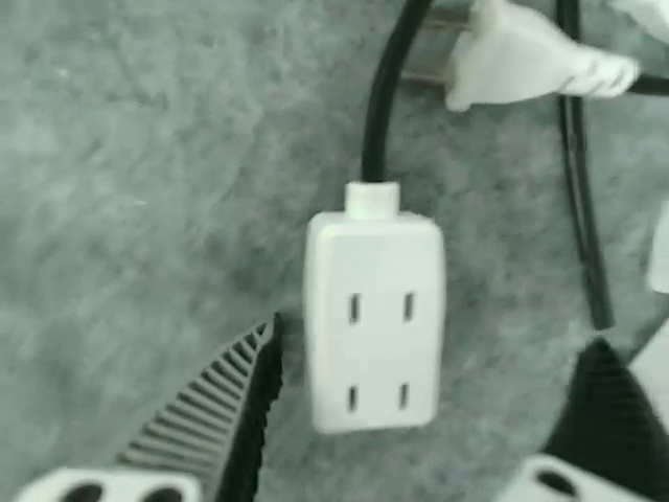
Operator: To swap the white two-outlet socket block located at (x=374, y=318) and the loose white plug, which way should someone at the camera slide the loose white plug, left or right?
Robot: left
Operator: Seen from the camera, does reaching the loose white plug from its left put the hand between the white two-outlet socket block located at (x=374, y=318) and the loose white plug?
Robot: yes
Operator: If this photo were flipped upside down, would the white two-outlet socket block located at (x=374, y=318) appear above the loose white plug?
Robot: yes
